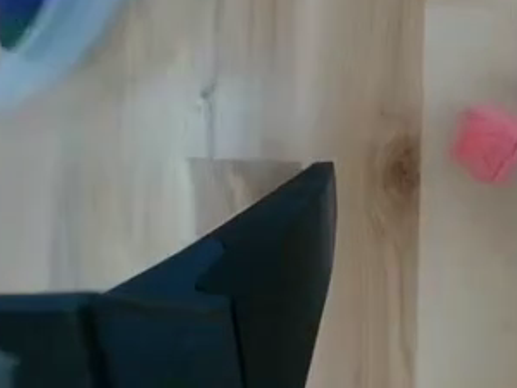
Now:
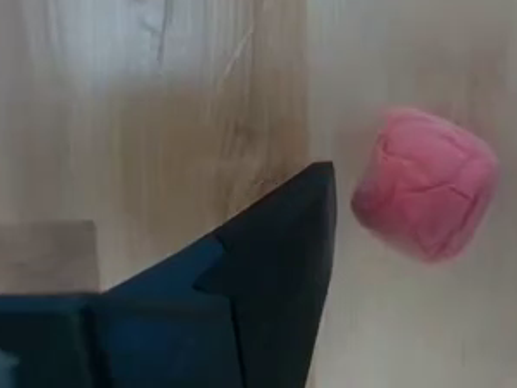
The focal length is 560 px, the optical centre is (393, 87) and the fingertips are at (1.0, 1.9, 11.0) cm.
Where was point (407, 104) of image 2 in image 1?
[479, 100]
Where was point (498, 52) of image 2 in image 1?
out of view
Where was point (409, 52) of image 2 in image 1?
[481, 72]
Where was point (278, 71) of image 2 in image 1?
[407, 82]
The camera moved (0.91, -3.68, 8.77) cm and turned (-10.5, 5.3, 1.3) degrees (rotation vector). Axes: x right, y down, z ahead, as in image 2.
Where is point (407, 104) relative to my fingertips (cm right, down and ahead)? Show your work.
In image 1: (479, 100)
Lens distortion: small
With the camera's turn undone = (479, 100) rotated by (10.5, -5.3, -1.3) degrees = (426, -4)
Parallax in y = -4 - 104 = -108 px
Pixels from centre = -4 - 87 = -91 px
Depth = (focal length · move down - pixels from centre · move ahead) / parallax = (560 · (-3.68) - (-91) · 8.77) / (-108) = (-2060.8 - (-798.07)) / (-108) = -1262.73 / (-108) = 11.7 cm
Right of the camera = (x - centre x) · depth / focal length = (407 - 393) · 11.7 / 560 = 0.3 cm
Down from the camera = (y - centre y) · depth / focal length = (104 - 87) · 11.7 / 560 = 0.4 cm
From the fingertips = (right, down, depth) - fingertips = (0.3, 0.4, 11.7) - (1.0, 1.9, 11.0) = (-0.7, -1.5, 0.7) cm
Is that point where the fingertips would close? maybe
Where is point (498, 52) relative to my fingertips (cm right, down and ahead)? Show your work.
In image 1: out of view, so can't triangulate
Estimated depth ≈ 12.3 cm
Right of the camera = (x - centre x) · depth / focal length = (498 - 393) · 12.3 / 560 = 2.3 cm
Down from the camera = (y - centre y) · depth / focal length = (52 - 87) · 12.3 / 560 = -0.8 cm
From the fingertips = (right, down, depth) - fingertips = (2.3, -0.8, 12.3) - (1.0, 1.9, 11.0) = (1.3, -2.7, 1.3) cm
Is that point where the fingertips would close? no
